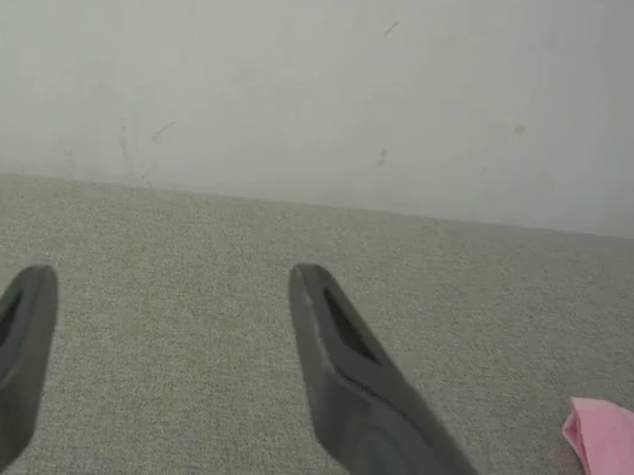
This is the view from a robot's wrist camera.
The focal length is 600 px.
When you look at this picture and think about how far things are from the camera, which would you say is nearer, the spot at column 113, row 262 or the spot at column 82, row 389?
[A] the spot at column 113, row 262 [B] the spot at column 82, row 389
B

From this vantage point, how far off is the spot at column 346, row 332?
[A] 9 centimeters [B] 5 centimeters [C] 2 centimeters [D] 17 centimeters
A

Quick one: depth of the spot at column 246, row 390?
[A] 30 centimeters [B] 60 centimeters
A

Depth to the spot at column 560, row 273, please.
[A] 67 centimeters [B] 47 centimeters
B

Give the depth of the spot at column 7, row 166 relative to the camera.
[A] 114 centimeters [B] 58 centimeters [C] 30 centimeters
B

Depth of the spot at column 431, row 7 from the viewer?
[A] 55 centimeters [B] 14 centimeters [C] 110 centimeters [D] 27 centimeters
A

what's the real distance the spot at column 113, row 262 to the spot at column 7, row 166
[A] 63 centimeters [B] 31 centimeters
B

